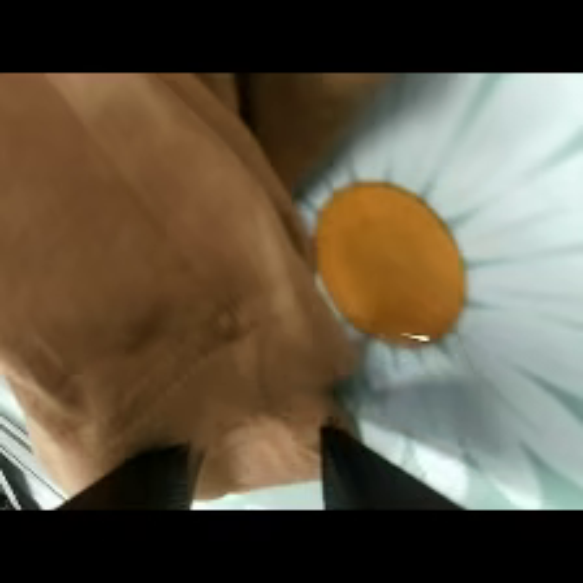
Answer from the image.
Need depth of pixel (474, 206) from the camera. Report lengths in centimeters. Format: JSON
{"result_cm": 10.2}
Tell me how far into the scene pixel (420, 154) sits, measured from the camera. Report lengths in centimeters. Format: JSON
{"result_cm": 10.3}
Distance, pixel (474, 206) to pixel (420, 154), in centimeters? Format: JSON
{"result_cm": 1.3}
Camera distance of pixel (488, 360), in centimeters? Format: JSON
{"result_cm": 11.7}
Please tell me the depth of pixel (545, 243) as seen from the camera. Report lengths in centimeters. Format: JSON
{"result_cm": 9.7}
Depth of pixel (511, 183) from the viewer, in centimeters? Format: JSON
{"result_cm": 9.6}
how far away is pixel (571, 409) from the camera in this shot
Report lengths in centimeters. Format: JSON
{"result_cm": 11.0}
Find the distance between pixel (399, 245) and the camera. Report lengths in centimeters. Format: JSON
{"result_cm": 11.5}
